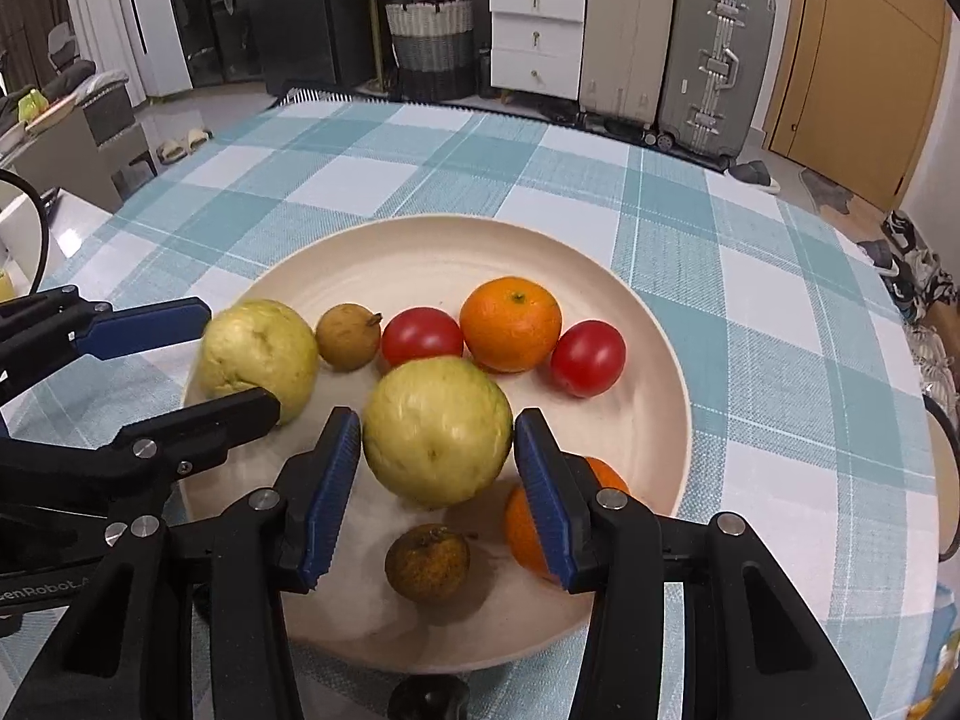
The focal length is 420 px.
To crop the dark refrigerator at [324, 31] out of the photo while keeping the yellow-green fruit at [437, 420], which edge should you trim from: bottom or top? Top
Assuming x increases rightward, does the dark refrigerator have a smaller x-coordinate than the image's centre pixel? Yes
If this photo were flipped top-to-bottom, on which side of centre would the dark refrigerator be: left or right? Left
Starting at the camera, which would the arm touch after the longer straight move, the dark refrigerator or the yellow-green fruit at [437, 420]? The dark refrigerator
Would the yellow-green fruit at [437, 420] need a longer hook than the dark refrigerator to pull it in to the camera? No
